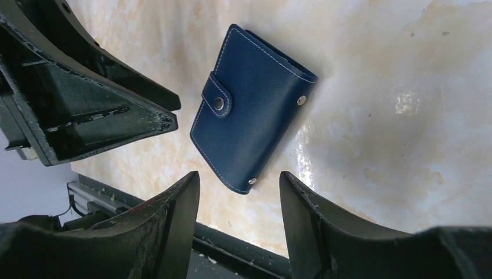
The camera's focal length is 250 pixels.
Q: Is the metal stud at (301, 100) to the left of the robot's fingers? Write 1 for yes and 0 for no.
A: 0
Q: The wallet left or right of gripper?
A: right
